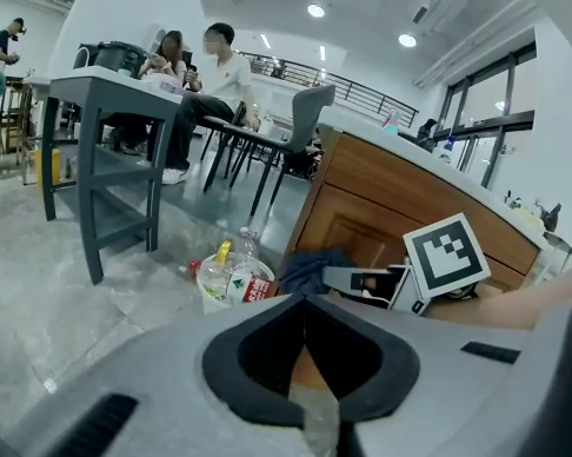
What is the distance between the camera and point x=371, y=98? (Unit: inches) 174.5 in
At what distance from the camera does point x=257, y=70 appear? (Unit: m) 4.654 m
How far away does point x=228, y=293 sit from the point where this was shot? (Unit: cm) 49.6 cm
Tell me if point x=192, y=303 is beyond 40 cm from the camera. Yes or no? Yes
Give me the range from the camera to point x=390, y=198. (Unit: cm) 22.4 cm
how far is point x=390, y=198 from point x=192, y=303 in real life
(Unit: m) 0.840 m
